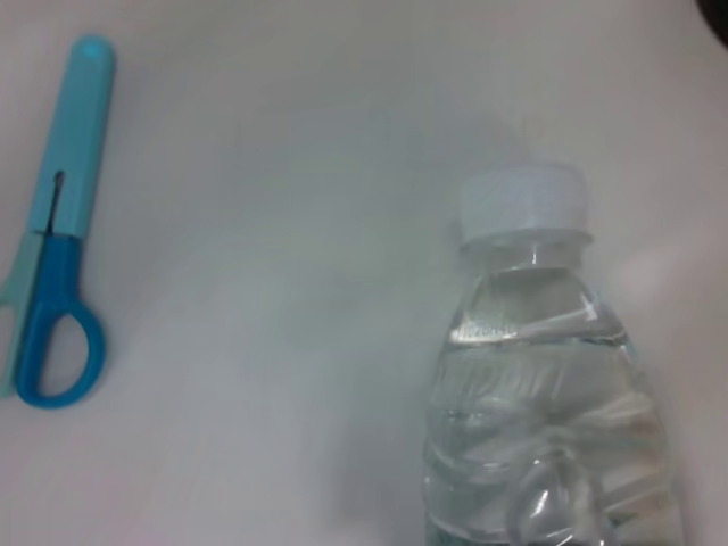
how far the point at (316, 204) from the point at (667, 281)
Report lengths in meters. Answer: 0.107
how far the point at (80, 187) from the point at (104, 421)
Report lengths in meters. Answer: 0.075
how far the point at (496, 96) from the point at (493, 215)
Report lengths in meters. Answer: 0.039
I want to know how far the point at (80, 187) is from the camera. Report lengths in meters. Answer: 0.225
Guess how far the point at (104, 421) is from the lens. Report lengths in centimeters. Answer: 21.7
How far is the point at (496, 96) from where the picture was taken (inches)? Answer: 8.4
